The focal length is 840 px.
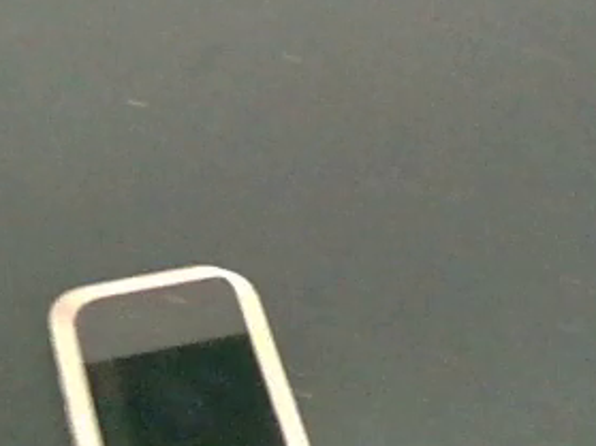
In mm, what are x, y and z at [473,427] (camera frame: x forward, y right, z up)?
(341, 70, -82)

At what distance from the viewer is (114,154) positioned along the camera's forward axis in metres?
0.367

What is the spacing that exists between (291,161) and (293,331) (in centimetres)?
8.6

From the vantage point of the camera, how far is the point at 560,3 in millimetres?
504

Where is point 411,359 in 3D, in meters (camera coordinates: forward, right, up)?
(0.350, 0.046, -0.056)

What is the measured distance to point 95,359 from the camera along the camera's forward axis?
0.306m

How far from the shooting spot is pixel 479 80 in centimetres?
45.0

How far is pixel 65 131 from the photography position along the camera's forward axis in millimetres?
366

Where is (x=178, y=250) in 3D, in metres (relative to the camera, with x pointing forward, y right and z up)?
(0.349, -0.050, -0.012)

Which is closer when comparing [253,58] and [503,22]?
[253,58]

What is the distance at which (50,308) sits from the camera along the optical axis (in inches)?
12.63

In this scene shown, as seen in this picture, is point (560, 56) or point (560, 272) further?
point (560, 56)

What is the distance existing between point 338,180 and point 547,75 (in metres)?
0.151

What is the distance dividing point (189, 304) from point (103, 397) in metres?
0.050

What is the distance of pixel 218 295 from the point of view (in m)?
0.331

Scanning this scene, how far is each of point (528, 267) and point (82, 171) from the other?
0.673 ft

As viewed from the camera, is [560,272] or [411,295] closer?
[411,295]

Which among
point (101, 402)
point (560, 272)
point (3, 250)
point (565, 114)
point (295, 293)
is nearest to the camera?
point (101, 402)

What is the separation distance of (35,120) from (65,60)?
0.039m

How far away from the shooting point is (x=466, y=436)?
0.338 meters

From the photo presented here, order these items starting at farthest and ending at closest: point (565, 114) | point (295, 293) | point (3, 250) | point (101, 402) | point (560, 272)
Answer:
point (565, 114) > point (560, 272) > point (295, 293) > point (3, 250) > point (101, 402)

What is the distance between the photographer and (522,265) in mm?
391

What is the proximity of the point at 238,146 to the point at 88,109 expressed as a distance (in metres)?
0.070
